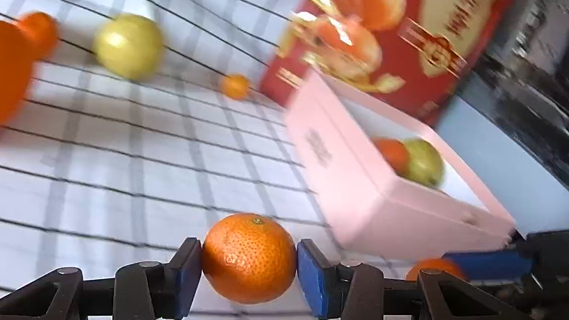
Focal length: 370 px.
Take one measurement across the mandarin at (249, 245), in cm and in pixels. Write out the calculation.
Physical size ≈ 3.6 cm
Opposite edges: (249, 213), (249, 304)
Size in pixels = 304 - 213 = 91 px
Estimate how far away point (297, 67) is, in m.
0.44
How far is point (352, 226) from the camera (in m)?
0.26
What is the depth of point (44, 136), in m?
0.22
